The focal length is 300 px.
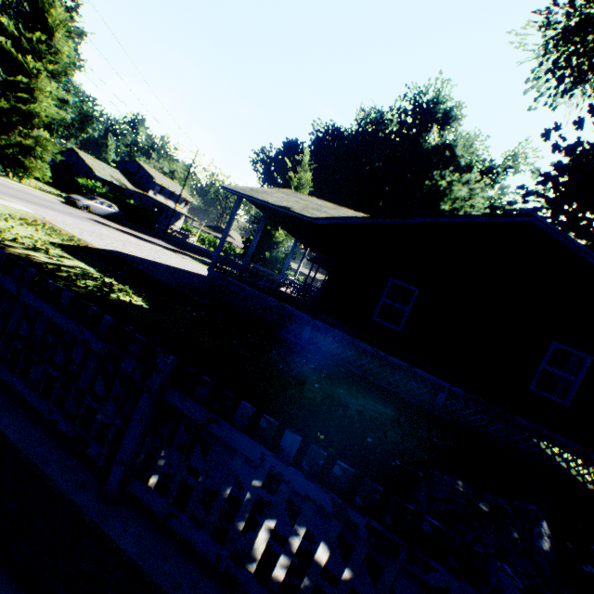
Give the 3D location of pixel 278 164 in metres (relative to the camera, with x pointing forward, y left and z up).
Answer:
(54.22, 3.30, 24.14)

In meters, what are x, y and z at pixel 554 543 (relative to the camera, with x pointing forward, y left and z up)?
(4.64, -4.02, -3.85)

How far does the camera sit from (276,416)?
18.3 feet

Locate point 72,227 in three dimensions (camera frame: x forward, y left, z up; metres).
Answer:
(15.25, 11.51, 3.55)

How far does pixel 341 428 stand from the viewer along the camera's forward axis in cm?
569

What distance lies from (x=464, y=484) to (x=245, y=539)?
4.56m

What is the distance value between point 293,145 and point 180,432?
182ft

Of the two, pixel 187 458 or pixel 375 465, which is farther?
pixel 375 465

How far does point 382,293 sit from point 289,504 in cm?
909

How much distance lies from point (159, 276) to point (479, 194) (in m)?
39.5

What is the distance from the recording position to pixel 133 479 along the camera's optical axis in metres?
2.39

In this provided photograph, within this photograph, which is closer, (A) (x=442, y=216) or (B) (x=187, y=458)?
(B) (x=187, y=458)

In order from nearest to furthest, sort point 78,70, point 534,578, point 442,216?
point 534,578 → point 442,216 → point 78,70

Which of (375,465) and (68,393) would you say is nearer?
(68,393)

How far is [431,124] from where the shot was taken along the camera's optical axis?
48188 mm

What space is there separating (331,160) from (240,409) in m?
48.7

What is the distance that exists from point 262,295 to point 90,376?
915 cm

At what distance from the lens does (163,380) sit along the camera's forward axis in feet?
7.71

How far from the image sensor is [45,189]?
32.5 metres

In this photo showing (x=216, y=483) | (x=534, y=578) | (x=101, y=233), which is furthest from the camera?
(x=101, y=233)

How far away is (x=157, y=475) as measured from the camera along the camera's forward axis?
412 centimetres

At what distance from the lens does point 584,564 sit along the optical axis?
15.1 ft

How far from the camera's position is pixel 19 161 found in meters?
26.6
